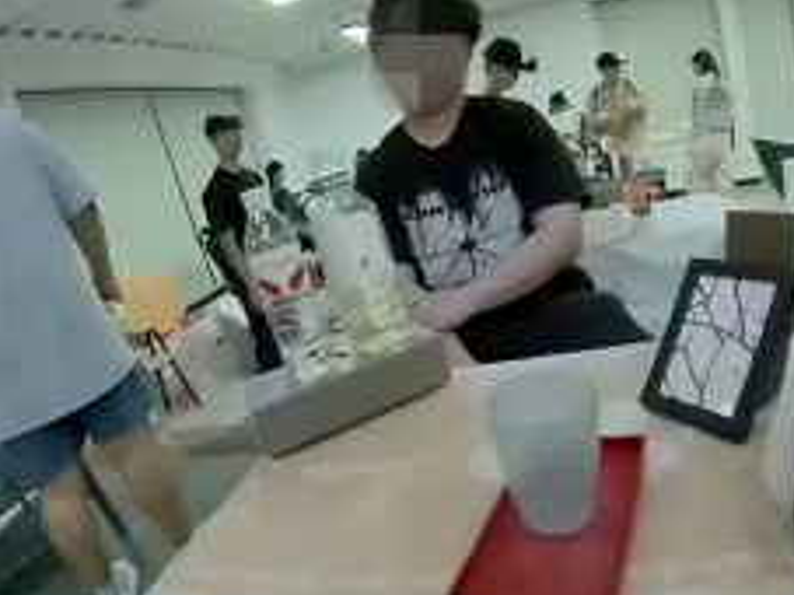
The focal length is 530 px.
[request] how long the cup located at 543,418 is?
A: 79 mm
B: 113 mm
C: 56 mm
[reply] B: 113 mm
[request] Would a 100 mm slot accommodate the cup located at 543,418 widthwise?
A: No
B: Yes
[reply] B: Yes
[request] Range to the tray?
A: 321 mm
B: 70 mm
C: 150 mm
D: 32 mm
[reply] A: 321 mm
